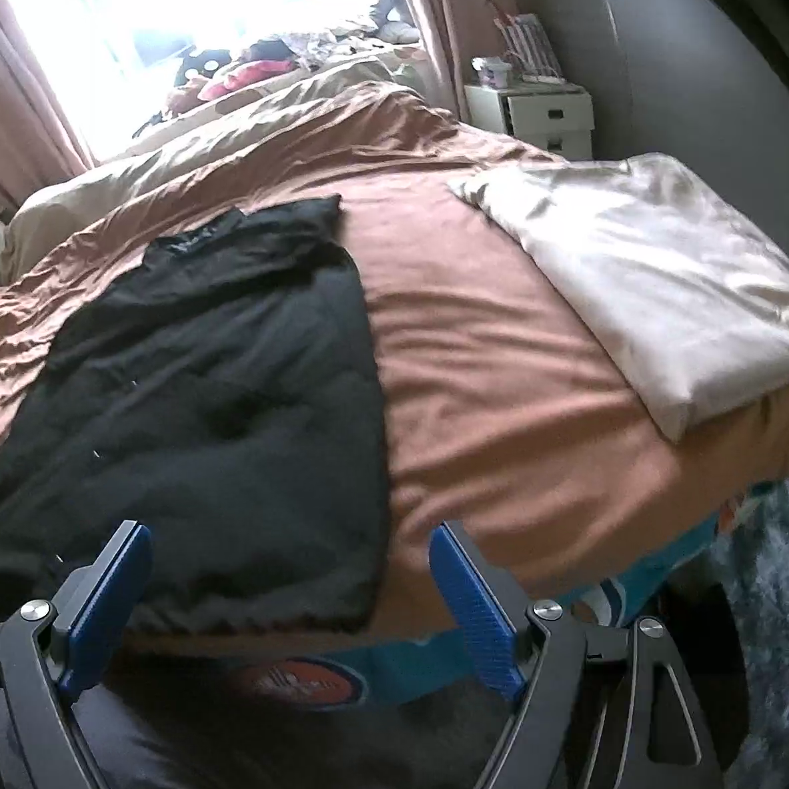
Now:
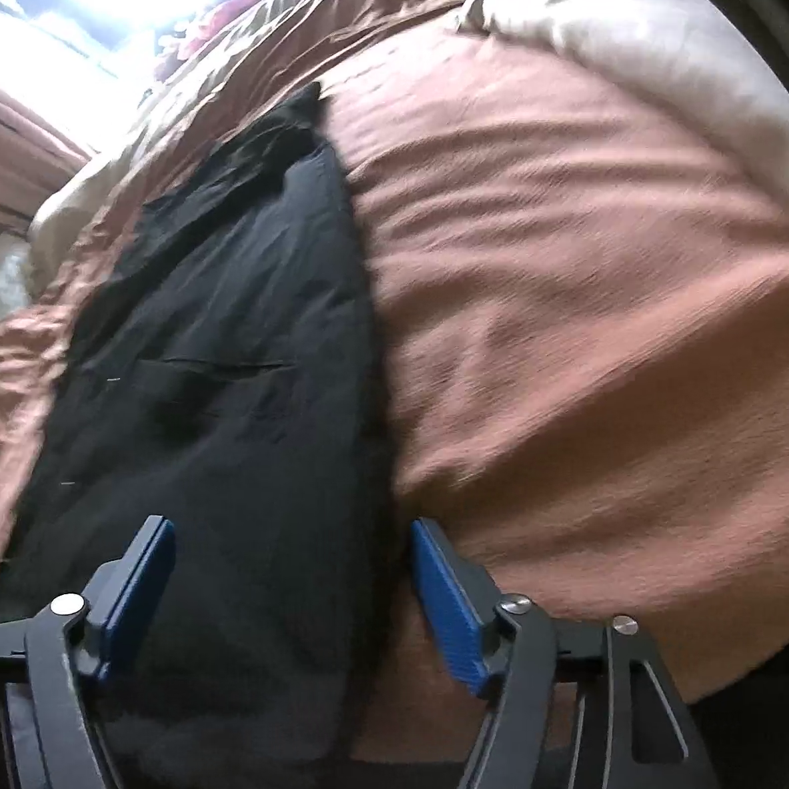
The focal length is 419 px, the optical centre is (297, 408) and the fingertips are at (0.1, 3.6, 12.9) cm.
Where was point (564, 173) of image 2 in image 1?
[499, 337]
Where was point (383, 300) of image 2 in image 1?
[385, 386]
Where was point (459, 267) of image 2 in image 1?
[428, 376]
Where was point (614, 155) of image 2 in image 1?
[526, 332]
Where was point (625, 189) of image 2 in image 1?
[527, 353]
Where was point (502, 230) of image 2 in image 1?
[456, 361]
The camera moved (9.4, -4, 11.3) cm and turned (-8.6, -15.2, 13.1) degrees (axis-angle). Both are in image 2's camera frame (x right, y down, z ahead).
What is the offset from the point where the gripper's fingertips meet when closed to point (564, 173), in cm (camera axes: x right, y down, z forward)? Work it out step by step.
Match in image 1: (499, 337)
Lens distortion: too large to triangulate
Depth ≈ 13.6 cm
Right of the camera ≈ 11.9 cm
Down from the camera ≈ -10.5 cm
From the fingertips = (right, down, depth) − fingertips = (11.9, -10.5, 13.6) − (0.1, 3.6, 12.9) = (11.8, -14.1, 0.7) cm
Between the fingers? no
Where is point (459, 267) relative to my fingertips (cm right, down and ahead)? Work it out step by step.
Match in image 1: (428, 376)
Lens distortion: too large to triangulate
Depth ≈ 15.4 cm
Right of the camera ≈ 6.6 cm
Down from the camera ≈ -5.7 cm
From the fingertips = (right, down, depth) − fingertips = (6.6, -5.7, 15.4) − (0.1, 3.6, 12.9) = (6.5, -9.3, 2.5) cm
Between the fingers? no
